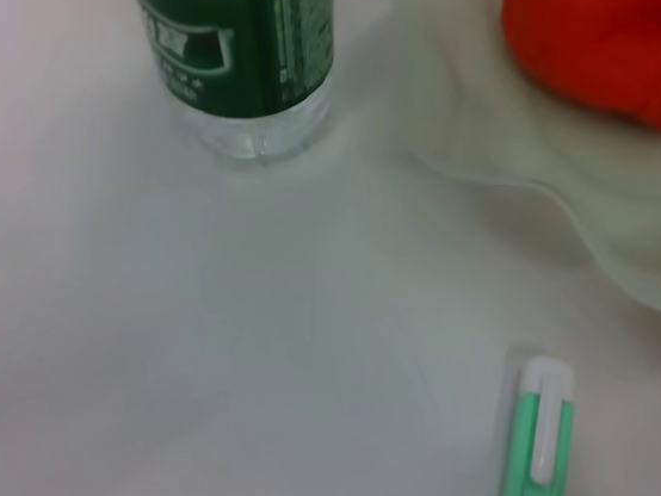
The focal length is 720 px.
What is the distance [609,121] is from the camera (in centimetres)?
26.1

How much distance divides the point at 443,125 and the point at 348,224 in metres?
0.05

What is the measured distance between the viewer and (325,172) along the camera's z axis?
0.26 metres

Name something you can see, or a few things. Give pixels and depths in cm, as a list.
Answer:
- bottle (241, 49): 20.5 cm
- orange (618, 35): 23.2 cm
- plate (523, 144): 25.7 cm

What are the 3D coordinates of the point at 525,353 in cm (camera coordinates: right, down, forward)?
(6.0, 3.3, 22.3)

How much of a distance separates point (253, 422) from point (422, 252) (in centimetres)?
7.8

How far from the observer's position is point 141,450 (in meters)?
0.21

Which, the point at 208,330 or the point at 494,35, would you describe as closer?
the point at 208,330

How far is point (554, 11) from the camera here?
23.4 centimetres

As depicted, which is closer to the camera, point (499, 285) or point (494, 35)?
point (499, 285)

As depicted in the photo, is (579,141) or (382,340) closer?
(382,340)

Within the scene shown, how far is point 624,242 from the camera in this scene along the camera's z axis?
23.9 centimetres

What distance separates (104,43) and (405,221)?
138 mm

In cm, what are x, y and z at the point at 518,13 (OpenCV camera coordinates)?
(6.5, -8.1, 25.0)

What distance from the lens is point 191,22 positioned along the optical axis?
196 millimetres

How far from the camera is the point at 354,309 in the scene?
9.06 inches

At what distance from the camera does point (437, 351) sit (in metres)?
0.22

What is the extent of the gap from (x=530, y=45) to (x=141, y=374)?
6.65 inches
